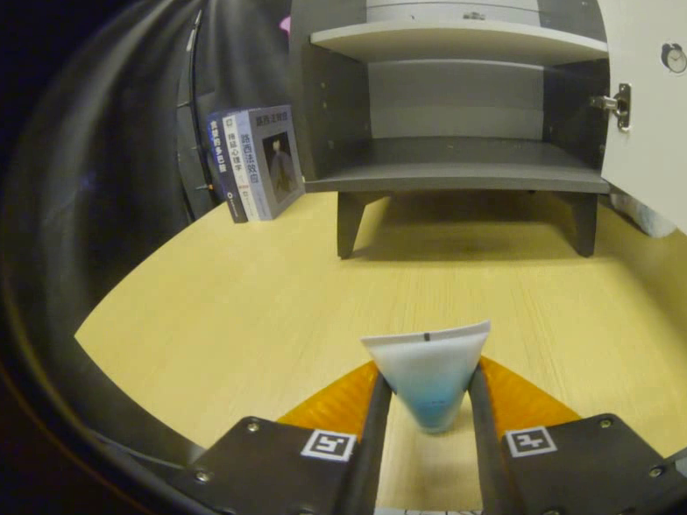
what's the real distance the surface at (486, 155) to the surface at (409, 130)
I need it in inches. approx 8.5 in
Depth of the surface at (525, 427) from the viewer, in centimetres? About 6.4 cm.
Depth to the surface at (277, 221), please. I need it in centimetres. About 53.6 cm.
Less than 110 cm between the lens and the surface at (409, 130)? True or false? True.
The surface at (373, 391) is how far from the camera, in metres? Looks like 0.112 m.
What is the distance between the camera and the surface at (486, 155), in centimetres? It's about 32.0 cm away.
